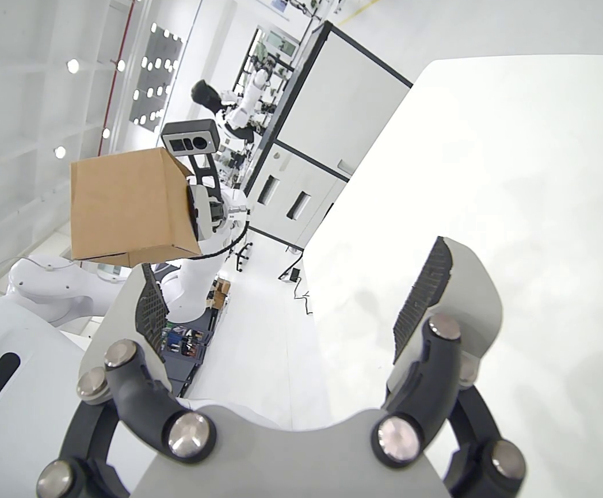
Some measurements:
How far is the point at (205, 61) from where the picture was taken in cm?
545 centimetres
Identify the one closer to the camera: the point at (287, 354) or the point at (83, 31).
the point at (287, 354)
Distance from camera to the point at (208, 329): does it exceed 700 centimetres?
no
I need the actual distance from the point at (287, 354) to the point at (11, 82), not the on-screen one. Answer in cm.
569 centimetres
Which is closer to where the photo was taken from, the point at (10, 225) or the point at (11, 82)?
the point at (11, 82)
What distance separates the point at (205, 61) from the point at (35, 3) in cm?
272 centimetres
Is the camera more than 700 centimetres away from the point at (35, 3)?
no
